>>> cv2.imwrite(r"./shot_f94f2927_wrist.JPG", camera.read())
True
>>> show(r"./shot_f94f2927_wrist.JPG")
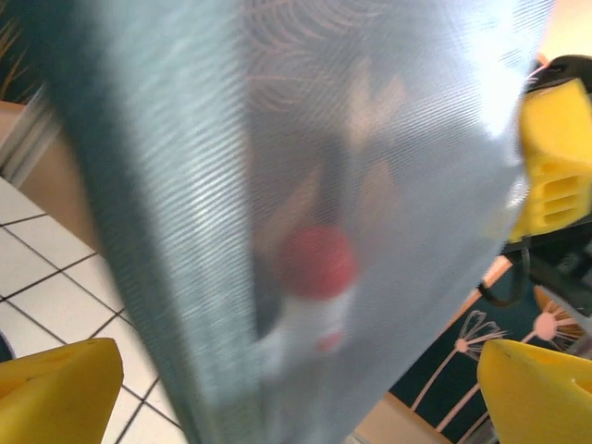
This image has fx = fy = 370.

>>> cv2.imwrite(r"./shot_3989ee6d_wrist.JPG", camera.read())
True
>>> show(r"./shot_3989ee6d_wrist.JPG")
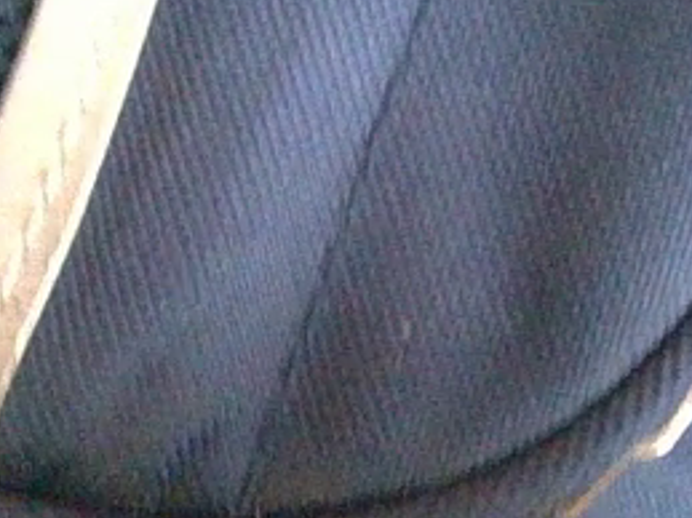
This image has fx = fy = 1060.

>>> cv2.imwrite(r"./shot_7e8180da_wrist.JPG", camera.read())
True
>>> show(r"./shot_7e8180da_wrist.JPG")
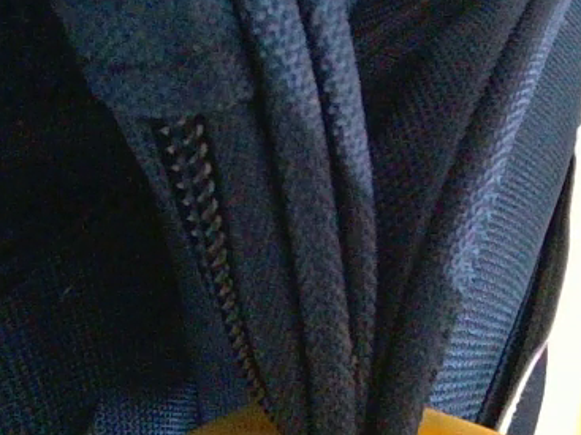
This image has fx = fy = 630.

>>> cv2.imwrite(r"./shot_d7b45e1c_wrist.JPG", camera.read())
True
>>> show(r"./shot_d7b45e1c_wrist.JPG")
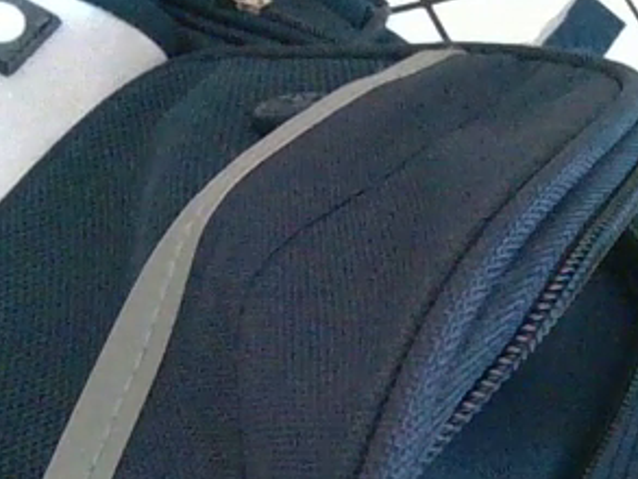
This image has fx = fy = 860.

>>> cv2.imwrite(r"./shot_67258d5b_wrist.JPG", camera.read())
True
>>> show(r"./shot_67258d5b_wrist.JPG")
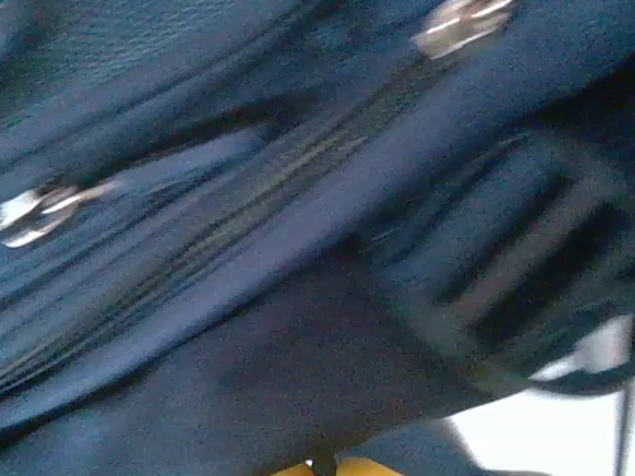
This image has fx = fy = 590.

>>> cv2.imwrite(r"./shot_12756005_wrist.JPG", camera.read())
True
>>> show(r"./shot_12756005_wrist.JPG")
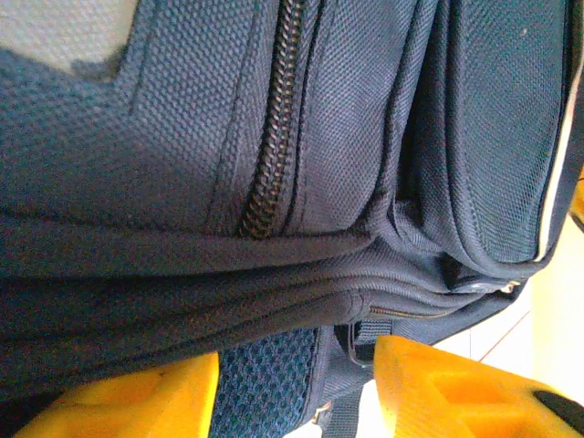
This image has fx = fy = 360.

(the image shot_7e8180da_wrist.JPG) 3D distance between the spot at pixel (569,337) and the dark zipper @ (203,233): 749 mm
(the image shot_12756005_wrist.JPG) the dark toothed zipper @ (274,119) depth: 79 mm
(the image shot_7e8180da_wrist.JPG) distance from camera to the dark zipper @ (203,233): 71 mm
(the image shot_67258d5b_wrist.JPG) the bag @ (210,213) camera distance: 99 mm
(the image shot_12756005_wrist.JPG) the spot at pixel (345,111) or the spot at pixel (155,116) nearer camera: the spot at pixel (155,116)
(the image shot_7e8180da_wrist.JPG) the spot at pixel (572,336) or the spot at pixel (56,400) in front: the spot at pixel (56,400)
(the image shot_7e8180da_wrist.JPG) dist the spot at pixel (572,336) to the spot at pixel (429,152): 726 mm
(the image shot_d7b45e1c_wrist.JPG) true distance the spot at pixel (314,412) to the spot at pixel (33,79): 183 mm
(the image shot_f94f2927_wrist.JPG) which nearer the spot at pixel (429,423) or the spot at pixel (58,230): the spot at pixel (58,230)
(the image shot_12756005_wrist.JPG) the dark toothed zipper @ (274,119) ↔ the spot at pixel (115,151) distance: 33 mm
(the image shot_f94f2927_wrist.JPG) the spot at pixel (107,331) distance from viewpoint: 492 mm
